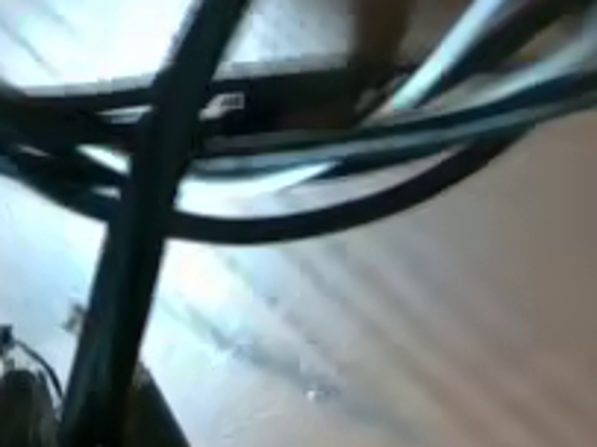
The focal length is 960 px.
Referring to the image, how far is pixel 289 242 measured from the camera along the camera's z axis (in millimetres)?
219

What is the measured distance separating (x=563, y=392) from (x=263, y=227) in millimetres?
68

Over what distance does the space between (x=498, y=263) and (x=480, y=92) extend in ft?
0.118

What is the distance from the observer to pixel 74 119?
0.721 feet

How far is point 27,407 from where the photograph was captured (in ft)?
0.294

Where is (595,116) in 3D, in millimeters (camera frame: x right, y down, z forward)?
(53, -21, 193)

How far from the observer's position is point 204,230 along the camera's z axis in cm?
22.3

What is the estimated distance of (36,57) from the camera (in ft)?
0.706

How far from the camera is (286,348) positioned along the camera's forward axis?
23.0 cm

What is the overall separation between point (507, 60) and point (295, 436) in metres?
0.102

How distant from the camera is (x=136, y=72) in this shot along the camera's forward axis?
8.31 inches

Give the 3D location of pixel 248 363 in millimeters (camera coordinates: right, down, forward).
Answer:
(-13, 33, 234)

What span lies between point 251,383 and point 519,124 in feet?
0.286

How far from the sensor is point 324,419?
0.235 m

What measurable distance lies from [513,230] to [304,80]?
50 millimetres

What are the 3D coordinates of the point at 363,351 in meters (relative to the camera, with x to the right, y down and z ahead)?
(0.013, 0.028, 0.226)

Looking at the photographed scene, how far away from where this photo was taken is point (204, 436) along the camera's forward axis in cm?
24.6

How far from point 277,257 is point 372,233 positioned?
2.2 cm
